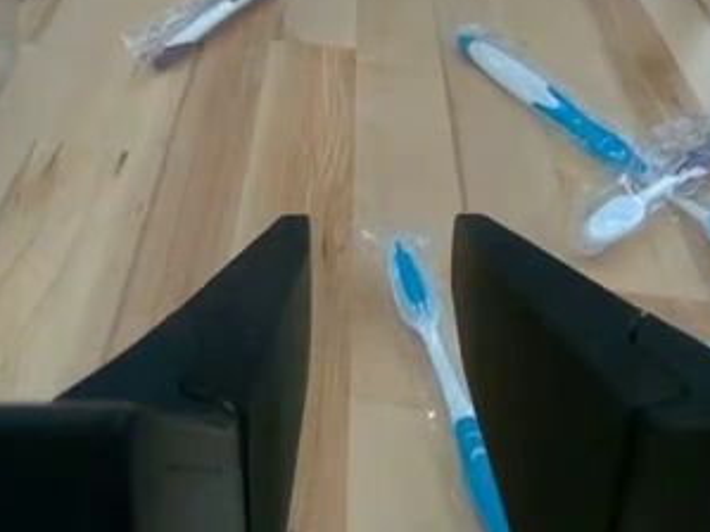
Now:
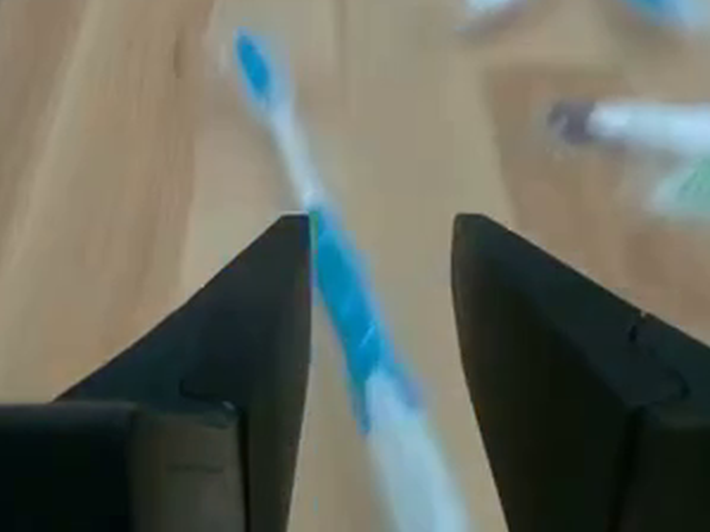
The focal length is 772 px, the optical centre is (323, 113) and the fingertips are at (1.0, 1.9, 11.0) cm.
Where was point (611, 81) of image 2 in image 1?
out of view
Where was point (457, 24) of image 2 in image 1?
[575, 246]
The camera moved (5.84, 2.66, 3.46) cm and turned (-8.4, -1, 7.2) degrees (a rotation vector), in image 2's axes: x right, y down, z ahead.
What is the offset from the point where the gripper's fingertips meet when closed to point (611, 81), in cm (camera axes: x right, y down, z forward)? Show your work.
Same point in image 1: out of view, so can't triangulate
Estimated depth ≈ 24.6 cm
Right of the camera = (x - centre x) · depth / focal length = (611 - 323) · 24.6 / 772 = 9.2 cm
Down from the camera = (y - centre y) · depth / focal length = (81 - 113) · 24.6 / 772 = -1.0 cm
Offset = (right, down, depth) - fingertips = (9.2, -1.0, 24.6) - (1.0, 1.9, 11.0) = (8.2, -2.9, 13.6) cm
Would the fingertips close on that exact spot? no
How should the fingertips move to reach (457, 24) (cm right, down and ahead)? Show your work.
Same point in image 1: (575, 246)
Lens distortion: small
Without the rotation = (575, 246) rotated by (8.4, 1, -7.2) degrees = (595, 99)
Disparity in x = 595 - 457 = 138 px
Pixels from centre = 595 - 323 = 272 px
Depth = (focal length · move right - pixels from centre · move ahead) / disparity = (772 · 5.84 - 272 · 3.46) / 138 = (4508.48 - 941.12) / 138 = 3567.36 / 138 = 25.9 cm
Right of the camera = (x - centre x) · depth / focal length = (457 - 323) · 25.9 / 772 = 4.5 cm
Down from the camera = (y - centre y) · depth / focal length = (24 - 113) · 25.9 / 772 = -3.0 cm
Offset = (right, down, depth) - fingertips = (4.5, -3.0, 25.9) - (1.0, 1.9, 11.0) = (3.5, -4.9, 14.9) cm
Would the fingertips close on that exact spot? no
